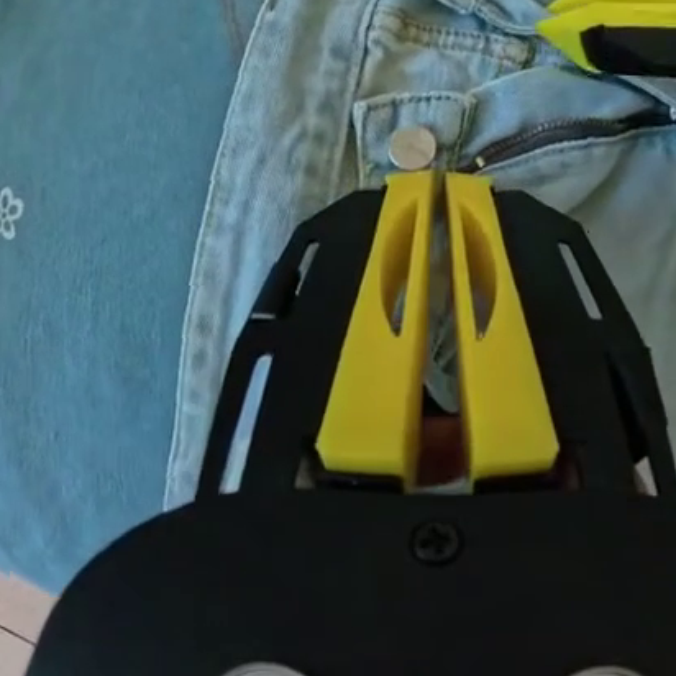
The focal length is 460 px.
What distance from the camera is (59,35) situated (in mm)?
212

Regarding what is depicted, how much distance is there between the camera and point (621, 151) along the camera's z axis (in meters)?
0.22

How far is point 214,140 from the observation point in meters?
0.22

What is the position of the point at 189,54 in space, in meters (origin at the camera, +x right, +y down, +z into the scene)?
(-0.089, -0.146, 0.217)

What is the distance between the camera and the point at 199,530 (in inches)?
2.46

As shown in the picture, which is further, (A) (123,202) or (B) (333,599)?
(A) (123,202)

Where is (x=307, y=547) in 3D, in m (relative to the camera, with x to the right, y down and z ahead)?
(-0.005, 0.027, 0.059)

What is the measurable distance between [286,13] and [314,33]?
0.73 inches

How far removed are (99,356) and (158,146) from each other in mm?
112

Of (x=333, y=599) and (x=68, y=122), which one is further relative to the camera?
(x=68, y=122)

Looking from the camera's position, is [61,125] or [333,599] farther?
[61,125]

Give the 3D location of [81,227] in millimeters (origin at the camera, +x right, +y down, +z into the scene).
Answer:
(-137, -48, 224)

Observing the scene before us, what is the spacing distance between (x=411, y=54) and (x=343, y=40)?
0.122 feet

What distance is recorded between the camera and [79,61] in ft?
0.70

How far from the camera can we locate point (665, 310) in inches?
8.92

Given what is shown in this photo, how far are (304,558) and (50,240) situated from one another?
234 mm

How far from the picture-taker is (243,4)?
0.21 m

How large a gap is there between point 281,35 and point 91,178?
12.6 cm

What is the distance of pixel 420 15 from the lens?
204mm

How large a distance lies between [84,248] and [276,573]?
0.720ft

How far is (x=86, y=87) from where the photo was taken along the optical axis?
21.6cm
